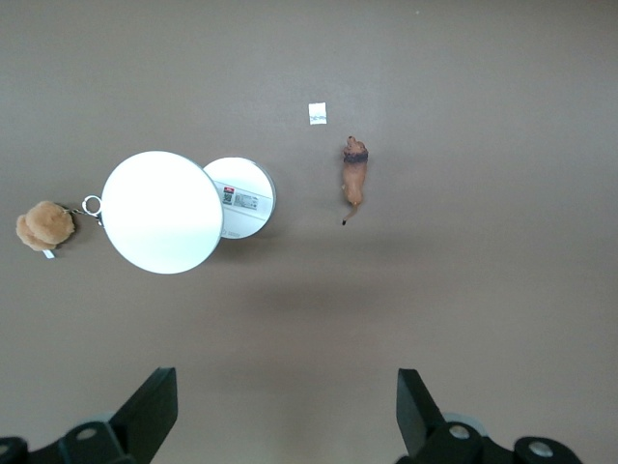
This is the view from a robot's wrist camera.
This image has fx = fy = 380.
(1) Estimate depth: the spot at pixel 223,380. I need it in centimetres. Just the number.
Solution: 63.1
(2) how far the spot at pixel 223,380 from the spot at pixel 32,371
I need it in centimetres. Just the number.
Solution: 32.8
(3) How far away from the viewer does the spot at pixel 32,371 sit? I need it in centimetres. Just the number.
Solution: 63.4
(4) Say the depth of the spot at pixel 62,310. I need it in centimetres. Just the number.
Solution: 61.2
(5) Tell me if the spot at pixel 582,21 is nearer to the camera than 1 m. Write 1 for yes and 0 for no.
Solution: 1
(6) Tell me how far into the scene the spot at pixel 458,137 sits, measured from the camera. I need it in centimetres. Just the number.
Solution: 55.0
